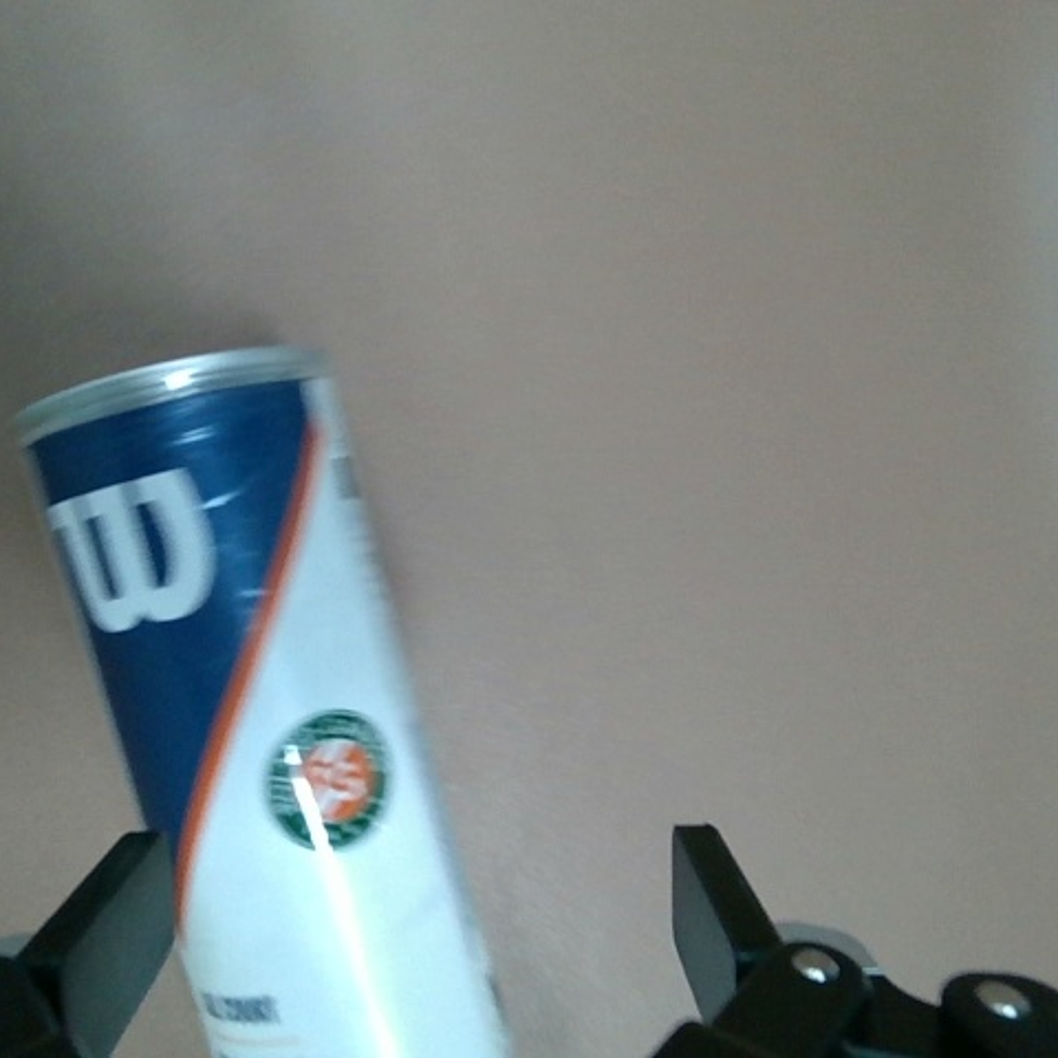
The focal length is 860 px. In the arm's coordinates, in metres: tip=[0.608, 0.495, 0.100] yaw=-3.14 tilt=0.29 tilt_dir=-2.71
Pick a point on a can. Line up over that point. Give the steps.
Can: pixel (206, 519)
Spot straight below the gripper: (401, 807)
Offset right in the image: about -0.040 m
Offset up in the image: about 0.063 m
Image right, in the arm's axes = (cos(yaw), sin(yaw)) = (cos(-3.14), sin(-3.14)) = (-1.000, -0.002)
Image up, in the arm's axes = (-sin(yaw), cos(yaw)) = (0.002, -1.000)
Move = offset right * image right + offset up * image up = -0.040 * (-1.000, -0.002) + 0.063 * (0.002, -1.000) = (0.040, -0.063) m
Target = tip + move = (0.608, 0.495) + (0.040, -0.063) = (0.648, 0.432) m
Distance to move = sqrt(0.040^2 + (-0.063)^2) = 0.075 m
Lined up before moving (within 0.02 m)? 0.075 >= 0.02, so no
